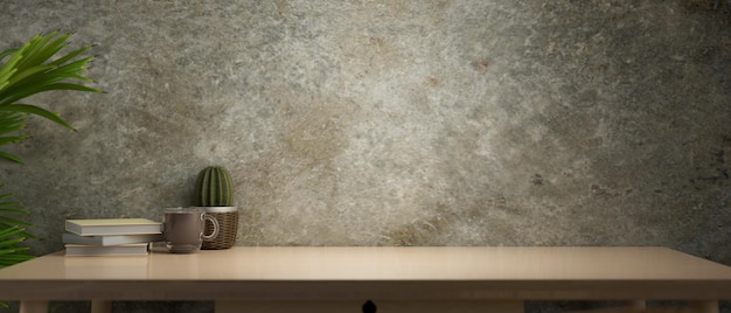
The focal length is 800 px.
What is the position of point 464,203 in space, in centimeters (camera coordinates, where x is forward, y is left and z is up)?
(235, -29, -14)

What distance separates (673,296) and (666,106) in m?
0.88

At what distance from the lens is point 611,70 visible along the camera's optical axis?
2355mm

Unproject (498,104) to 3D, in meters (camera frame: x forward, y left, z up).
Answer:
(2.35, -0.39, 0.15)

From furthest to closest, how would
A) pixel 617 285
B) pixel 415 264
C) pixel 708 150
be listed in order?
pixel 708 150 → pixel 415 264 → pixel 617 285

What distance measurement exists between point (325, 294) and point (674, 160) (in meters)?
1.26

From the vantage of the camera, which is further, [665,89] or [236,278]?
[665,89]

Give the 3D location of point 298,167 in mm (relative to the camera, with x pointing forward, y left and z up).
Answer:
(2359, 197, -33)

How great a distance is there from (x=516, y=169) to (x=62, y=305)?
55.2 inches

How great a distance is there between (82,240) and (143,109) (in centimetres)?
48

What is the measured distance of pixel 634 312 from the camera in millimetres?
2025

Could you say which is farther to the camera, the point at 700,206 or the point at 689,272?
the point at 700,206

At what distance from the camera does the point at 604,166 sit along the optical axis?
2.35 m

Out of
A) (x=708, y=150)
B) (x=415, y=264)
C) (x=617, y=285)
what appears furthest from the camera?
(x=708, y=150)

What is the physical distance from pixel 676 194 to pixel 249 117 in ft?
4.17

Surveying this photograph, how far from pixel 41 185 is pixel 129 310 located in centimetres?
45

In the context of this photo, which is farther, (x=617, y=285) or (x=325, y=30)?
(x=325, y=30)

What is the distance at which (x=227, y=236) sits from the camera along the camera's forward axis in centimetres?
221

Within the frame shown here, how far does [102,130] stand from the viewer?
2359mm

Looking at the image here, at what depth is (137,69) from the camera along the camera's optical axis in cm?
236

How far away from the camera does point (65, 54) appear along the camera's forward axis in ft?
7.73

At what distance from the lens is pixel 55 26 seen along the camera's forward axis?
2.36 m

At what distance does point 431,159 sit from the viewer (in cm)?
236
